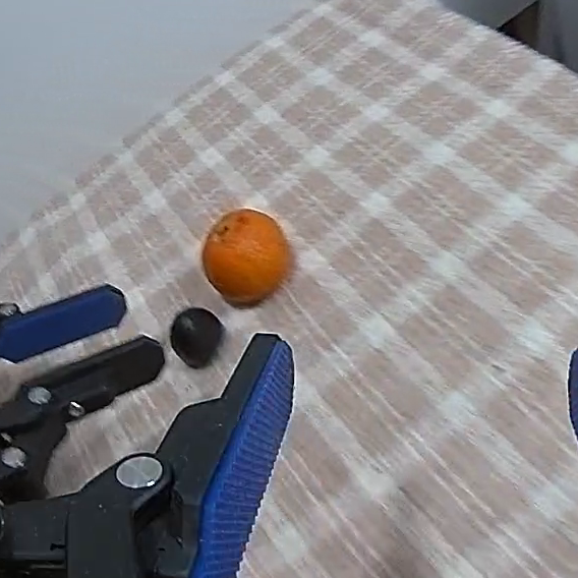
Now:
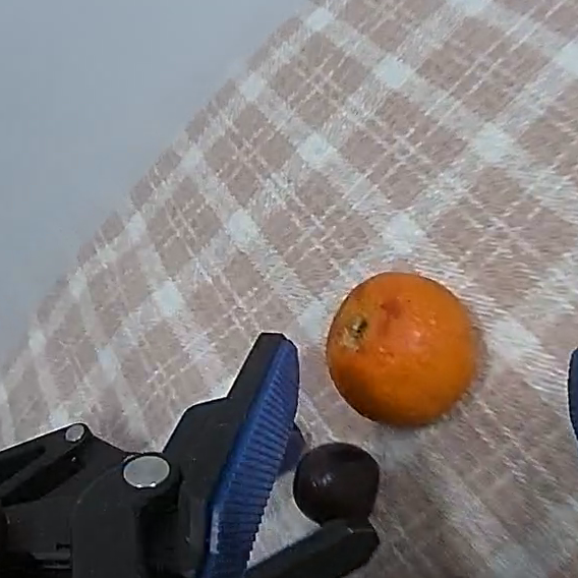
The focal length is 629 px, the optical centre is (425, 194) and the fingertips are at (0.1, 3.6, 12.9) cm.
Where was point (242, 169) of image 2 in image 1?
[160, 165]
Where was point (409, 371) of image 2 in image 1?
[247, 255]
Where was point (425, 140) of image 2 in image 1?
[280, 155]
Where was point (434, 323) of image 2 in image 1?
[265, 232]
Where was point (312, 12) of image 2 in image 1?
[220, 73]
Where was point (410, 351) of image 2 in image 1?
[249, 243]
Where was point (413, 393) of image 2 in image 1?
[249, 270]
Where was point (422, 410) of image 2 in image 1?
[254, 286]
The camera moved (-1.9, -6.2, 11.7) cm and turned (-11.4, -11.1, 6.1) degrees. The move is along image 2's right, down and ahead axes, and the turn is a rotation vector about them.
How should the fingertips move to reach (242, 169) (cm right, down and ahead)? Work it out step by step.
In image 1: (160, 165)
Lens distortion: noticeable, but triangulation still works here
Without the rotation = (160, 165) rotated by (11.4, 11.1, -6.1) degrees = (282, 64)
Parallax in y = 64 - 169 = -105 px
Pixels from centre = 64 - 194 = -130 px
Depth = (focal length * move down - pixels from centre * move ahead) / parallax = (629 * (-6.2) - (-130) * 11.7) / (-105) = (-3899.8 - (-1521)) / (-105) = -2378.8 / (-105) = 22.7 cm
Right of the camera: about -6.8 cm
Down from the camera: about -0.9 cm
Offset = (right, down, depth) - fingertips = (-6.8, -0.9, 22.7) - (0.1, 3.6, 12.9) = (-6.9, -4.5, 9.8) cm
Between the fingers? no
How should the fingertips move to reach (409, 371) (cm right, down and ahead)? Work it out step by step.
In image 1: (247, 255)
Lens distortion: small
Without the rotation = (247, 255) rotated by (11.4, 11.1, -6.1) degrees = (374, 141)
Parallax in y = 141 - 371 = -230 px
Pixels from centre = 141 - 194 = -53 px
Depth = (focal length * move down - pixels from centre * move ahead) / parallax = (629 * (-6.2) - (-53) * 11.7) / (-230) = (-3899.8 - (-620.1)) / (-230) = -3279.7 / (-230) = 14.3 cm
Right of the camera: about -0.4 cm
Down from the camera: about 4.2 cm
Offset = (right, down, depth) - fingertips = (-0.4, 4.2, 14.3) - (0.1, 3.6, 12.9) = (-0.5, 0.6, 1.4) cm
Between the fingers? maybe
